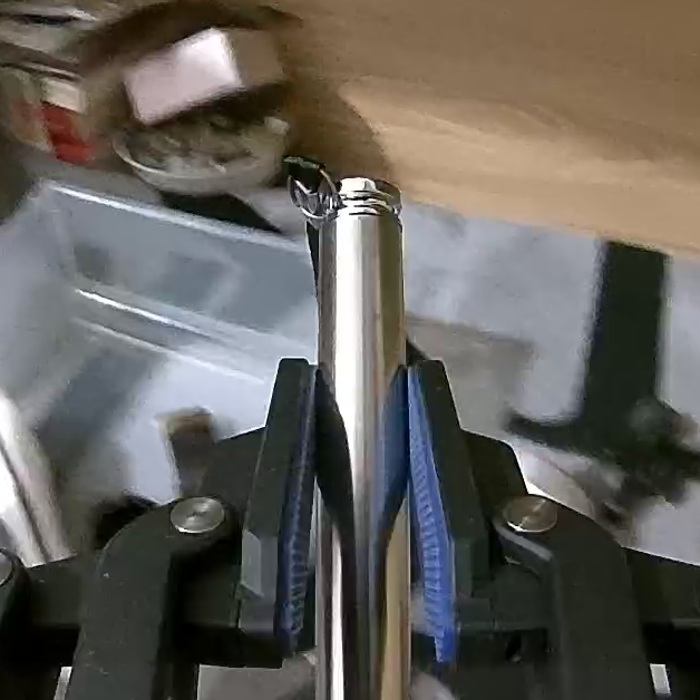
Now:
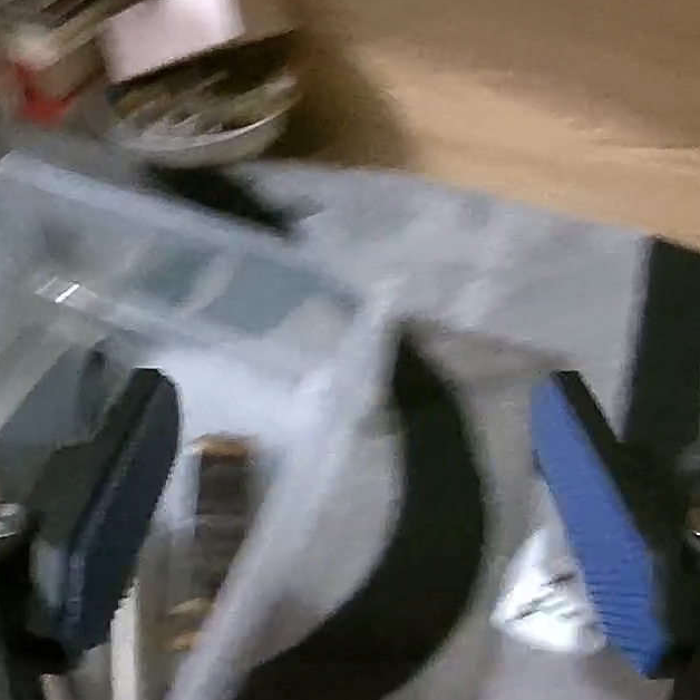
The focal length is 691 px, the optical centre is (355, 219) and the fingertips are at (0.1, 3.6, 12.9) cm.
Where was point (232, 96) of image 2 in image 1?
[234, 135]
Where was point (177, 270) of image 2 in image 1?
[195, 279]
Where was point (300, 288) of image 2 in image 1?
[299, 291]
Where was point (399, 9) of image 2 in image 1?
[373, 55]
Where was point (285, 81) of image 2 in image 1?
[279, 122]
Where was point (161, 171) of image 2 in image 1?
[177, 197]
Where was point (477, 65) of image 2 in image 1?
[443, 100]
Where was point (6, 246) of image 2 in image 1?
[48, 260]
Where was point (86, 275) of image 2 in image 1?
[116, 286]
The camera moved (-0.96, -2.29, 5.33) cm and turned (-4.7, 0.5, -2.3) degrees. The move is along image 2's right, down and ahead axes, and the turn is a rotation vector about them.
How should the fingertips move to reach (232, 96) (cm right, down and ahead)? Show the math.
In image 1: (234, 135)
Lens distortion: small
Without the rotation = (234, 135) rotated by (4.7, -0.5, 2.3) degrees = (231, 72)
Disparity in y = 72 - 96 = -24 px
Pixels from centre = 72 - 219 = -147 px
Depth = (focal length * move down - pixels from centre * move ahead) / disparity = (691 * (-2.29) - (-147) * 5.33) / (-24) = (-1582.39 - (-783.51)) / (-24) = -798.88 / (-24) = 33.3 cm
Right of the camera = (x - centre x) * depth / focal length = (232 - 355) * 33.3 / 691 = -5.9 cm
Down from the camera = (y - centre y) * depth / focal length = (96 - 219) * 33.3 / 691 = -5.9 cm
From the fingertips = (right, down, depth) - fingertips = (-5.9, -5.9, 33.3) - (0.1, 3.6, 12.9) = (-6.0, -9.5, 20.4) cm
Between the fingers? no
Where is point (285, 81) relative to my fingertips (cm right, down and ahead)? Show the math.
In image 1: (279, 122)
Lens distortion: small
Without the rotation = (279, 122) rotated by (4.7, -0.5, 2.3) degrees = (277, 60)
Disparity in y = 60 - 81 = -21 px
Pixels from centre = 60 - 219 = -159 px
Depth = (focal length * move down - pixels from centre * move ahead) / disparity = (691 * (-2.29) - (-159) * 5.33) / (-21) = (-1582.39 - (-847.47)) / (-21) = -734.92 / (-21) = 35.0 cm
Right of the camera = (x - centre x) * depth / focal length = (285 - 355) * 35.0 / 691 = -3.5 cm
Down from the camera = (y - centre y) * depth / focal length = (81 - 219) * 35.0 / 691 = -7.0 cm
From the fingertips = (right, down, depth) - fingertips = (-3.5, -7.0, 35.0) - (0.1, 3.6, 12.9) = (-3.6, -10.6, 22.1) cm
Between the fingers? no
